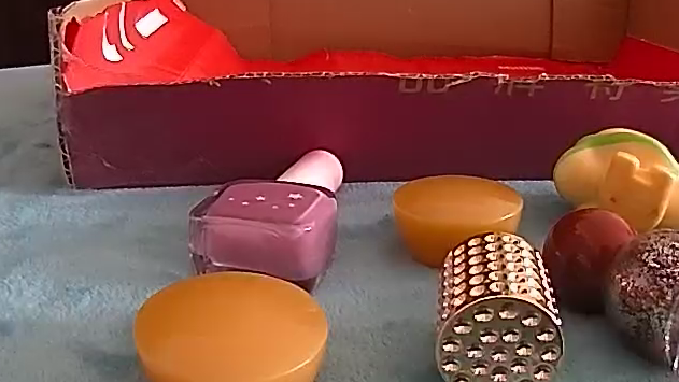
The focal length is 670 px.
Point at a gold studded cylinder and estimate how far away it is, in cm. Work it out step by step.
Position in the image: (495, 317)
Edge pixels: (438, 315), (560, 315)
Span in the image = 560 - 438 = 122 px
True span ≈ 2.3 cm
Depth = focal length · true span / span in the image = 670 · 2.3 / 122 = 12.6 cm
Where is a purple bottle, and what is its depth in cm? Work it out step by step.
Position in the image: (264, 231)
Edge pixels: (201, 202), (337, 222)
Span in the image = √((337 - 201)² + (222 - 202)²) = 137 px
True span ≈ 3.6 cm
Depth = focal length · true span / span in the image = 670 · 3.6 / 137 = 17.6 cm
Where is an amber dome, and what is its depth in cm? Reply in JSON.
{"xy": [231, 350], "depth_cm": 11.6}
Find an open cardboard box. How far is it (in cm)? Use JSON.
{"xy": [452, 135], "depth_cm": 22.9}
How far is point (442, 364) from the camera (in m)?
0.126
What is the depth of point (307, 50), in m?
0.465
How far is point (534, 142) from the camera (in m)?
0.234
